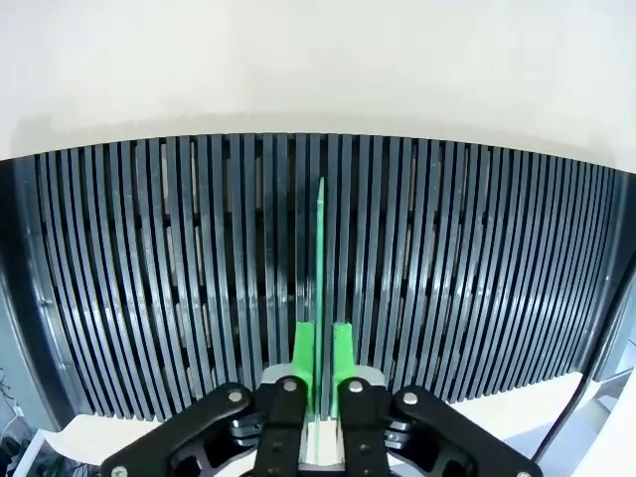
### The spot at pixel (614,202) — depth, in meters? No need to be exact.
0.20 meters

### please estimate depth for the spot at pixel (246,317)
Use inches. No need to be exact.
8 inches

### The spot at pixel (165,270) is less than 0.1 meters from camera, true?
no

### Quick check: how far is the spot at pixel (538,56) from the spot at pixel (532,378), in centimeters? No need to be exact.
25 centimeters

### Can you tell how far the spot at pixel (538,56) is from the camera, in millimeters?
185 millimeters

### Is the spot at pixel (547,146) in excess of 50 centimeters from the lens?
no

